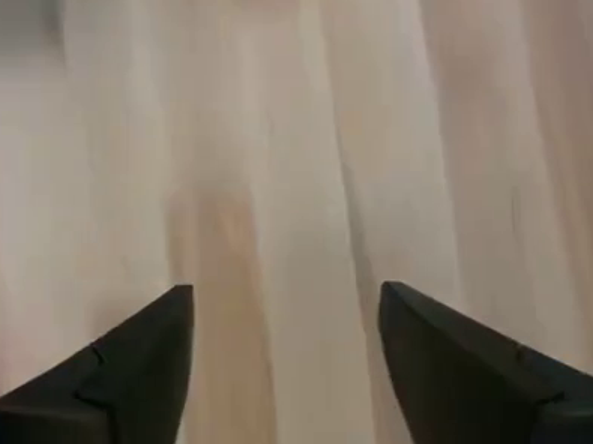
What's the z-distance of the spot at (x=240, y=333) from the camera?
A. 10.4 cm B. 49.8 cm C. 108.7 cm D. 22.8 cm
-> D. 22.8 cm
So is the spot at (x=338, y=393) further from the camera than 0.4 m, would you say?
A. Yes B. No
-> B. No
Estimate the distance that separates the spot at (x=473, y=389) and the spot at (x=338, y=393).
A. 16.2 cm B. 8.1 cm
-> A. 16.2 cm
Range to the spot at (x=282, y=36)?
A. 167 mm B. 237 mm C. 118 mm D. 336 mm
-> B. 237 mm
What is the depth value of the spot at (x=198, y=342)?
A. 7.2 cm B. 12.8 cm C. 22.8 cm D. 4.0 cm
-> C. 22.8 cm
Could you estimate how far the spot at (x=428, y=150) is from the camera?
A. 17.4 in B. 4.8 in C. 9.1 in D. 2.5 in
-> C. 9.1 in
